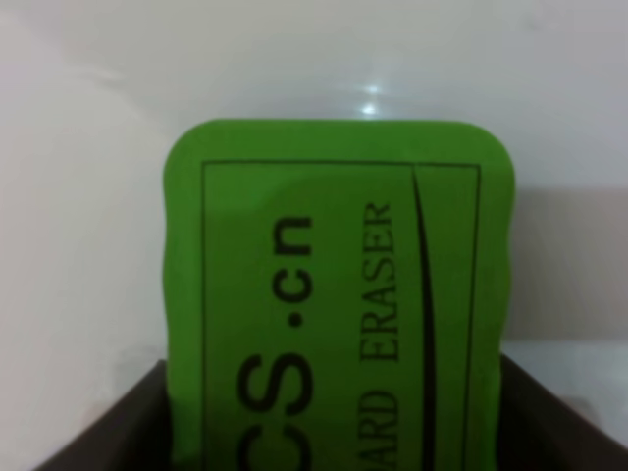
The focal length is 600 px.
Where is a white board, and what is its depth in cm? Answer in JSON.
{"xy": [294, 60], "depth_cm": 11.7}
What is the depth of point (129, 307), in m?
0.13
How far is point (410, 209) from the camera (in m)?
0.09
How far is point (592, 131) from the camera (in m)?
0.12
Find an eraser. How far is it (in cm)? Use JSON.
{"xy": [339, 295], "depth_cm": 8.7}
